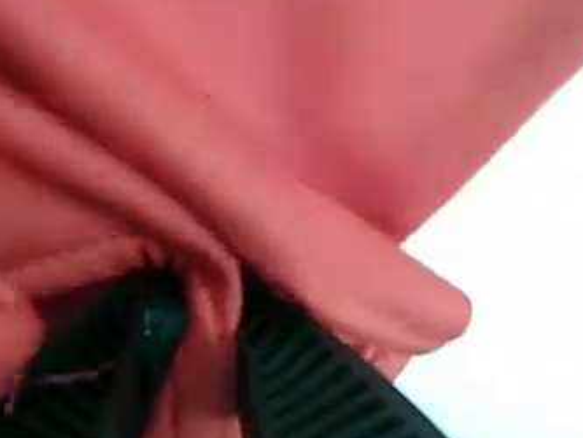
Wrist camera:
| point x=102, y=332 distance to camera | 11 cm. |
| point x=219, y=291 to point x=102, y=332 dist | 2 cm. |
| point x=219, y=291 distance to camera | 12 cm. |
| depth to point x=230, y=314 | 11 cm. |
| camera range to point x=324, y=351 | 11 cm. |
